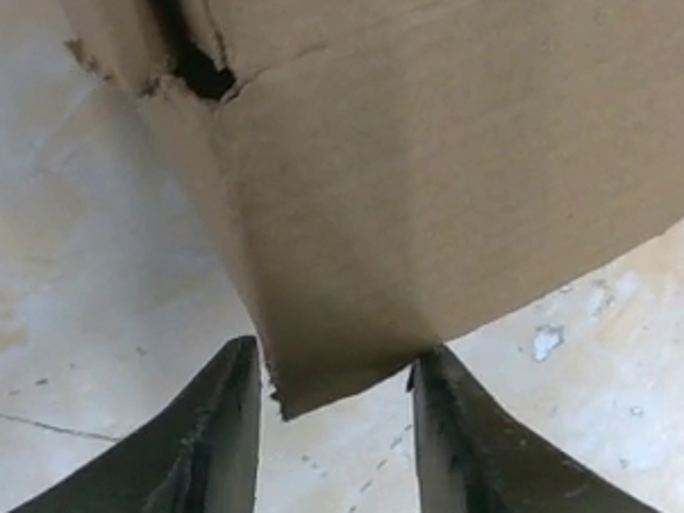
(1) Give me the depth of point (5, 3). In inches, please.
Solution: ~5.8 in
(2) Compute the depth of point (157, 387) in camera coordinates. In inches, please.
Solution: ~6.9 in
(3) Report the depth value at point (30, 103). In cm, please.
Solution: ~15.2 cm
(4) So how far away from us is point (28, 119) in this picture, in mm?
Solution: ~153 mm
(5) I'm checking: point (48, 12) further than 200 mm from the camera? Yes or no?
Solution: no
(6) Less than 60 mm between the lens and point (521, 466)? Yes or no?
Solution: no
